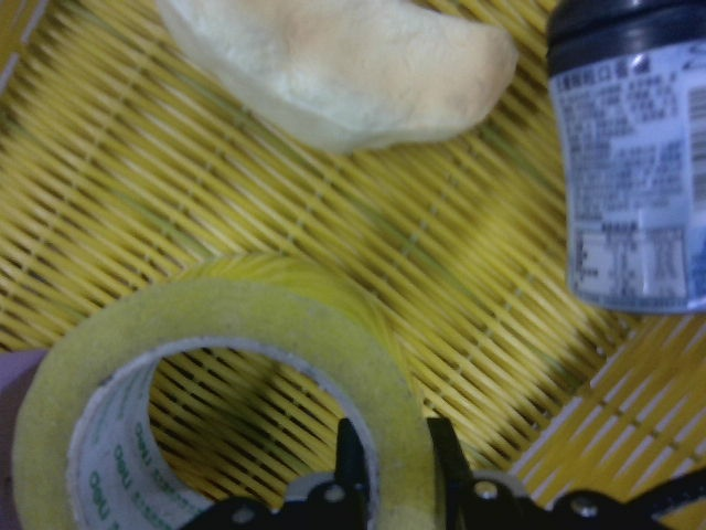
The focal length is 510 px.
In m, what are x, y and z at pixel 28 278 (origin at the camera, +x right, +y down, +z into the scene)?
(-0.111, 0.004, 0.173)

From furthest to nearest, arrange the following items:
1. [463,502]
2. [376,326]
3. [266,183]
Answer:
1. [266,183]
2. [376,326]
3. [463,502]

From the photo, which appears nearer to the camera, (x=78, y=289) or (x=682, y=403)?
(x=682, y=403)

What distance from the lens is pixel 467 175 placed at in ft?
0.538

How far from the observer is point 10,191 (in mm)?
169

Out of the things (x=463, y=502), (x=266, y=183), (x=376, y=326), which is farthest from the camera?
(x=266, y=183)

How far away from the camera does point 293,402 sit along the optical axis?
18.3 cm

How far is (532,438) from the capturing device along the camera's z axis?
0.598 ft

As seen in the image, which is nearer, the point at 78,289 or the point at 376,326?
the point at 376,326

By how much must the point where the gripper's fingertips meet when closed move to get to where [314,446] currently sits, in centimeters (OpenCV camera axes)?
(-2.6, 0.7, 2.3)

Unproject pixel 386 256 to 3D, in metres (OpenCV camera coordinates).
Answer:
(0.011, -0.003, 0.170)

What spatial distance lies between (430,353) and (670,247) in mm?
83

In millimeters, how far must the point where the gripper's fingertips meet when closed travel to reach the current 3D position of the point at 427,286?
54

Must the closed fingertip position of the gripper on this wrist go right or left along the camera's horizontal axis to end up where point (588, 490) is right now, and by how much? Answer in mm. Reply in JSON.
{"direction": "right", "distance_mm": 39}

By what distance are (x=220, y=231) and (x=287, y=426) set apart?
0.239 feet

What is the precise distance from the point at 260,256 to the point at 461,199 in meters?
0.067

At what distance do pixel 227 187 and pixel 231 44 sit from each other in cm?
5.7

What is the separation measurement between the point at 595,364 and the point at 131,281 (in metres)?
0.161

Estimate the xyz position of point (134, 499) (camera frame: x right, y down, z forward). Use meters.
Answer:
(-0.068, 0.072, 0.158)

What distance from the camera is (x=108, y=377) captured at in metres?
0.128

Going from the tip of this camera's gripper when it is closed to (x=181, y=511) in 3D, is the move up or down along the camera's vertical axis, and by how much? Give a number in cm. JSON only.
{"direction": "down", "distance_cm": 2.5}

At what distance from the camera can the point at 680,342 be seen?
16.0 centimetres

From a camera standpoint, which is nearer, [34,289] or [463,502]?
[463,502]

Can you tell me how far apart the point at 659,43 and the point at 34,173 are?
0.181m

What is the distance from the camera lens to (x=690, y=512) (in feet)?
0.511

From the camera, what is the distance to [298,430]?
7.18 inches

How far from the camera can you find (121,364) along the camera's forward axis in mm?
128
